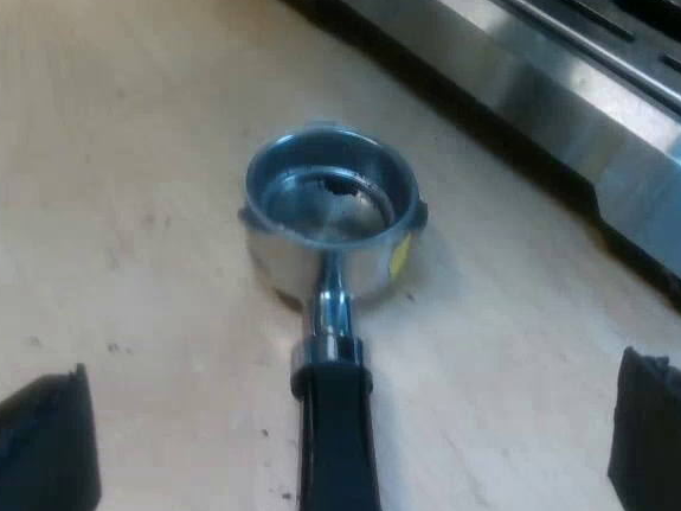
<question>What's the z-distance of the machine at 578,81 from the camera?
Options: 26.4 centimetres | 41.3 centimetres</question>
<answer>26.4 centimetres</answer>
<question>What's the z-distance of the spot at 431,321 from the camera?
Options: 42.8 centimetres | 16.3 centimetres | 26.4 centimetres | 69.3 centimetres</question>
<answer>26.4 centimetres</answer>
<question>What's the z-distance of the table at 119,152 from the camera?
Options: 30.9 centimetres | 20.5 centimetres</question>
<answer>30.9 centimetres</answer>
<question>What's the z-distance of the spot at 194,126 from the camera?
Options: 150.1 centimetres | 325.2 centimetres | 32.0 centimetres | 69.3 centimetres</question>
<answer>32.0 centimetres</answer>
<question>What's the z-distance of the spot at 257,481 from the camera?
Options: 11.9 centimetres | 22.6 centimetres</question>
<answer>22.6 centimetres</answer>
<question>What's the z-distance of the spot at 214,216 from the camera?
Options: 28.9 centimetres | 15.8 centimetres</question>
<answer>28.9 centimetres</answer>
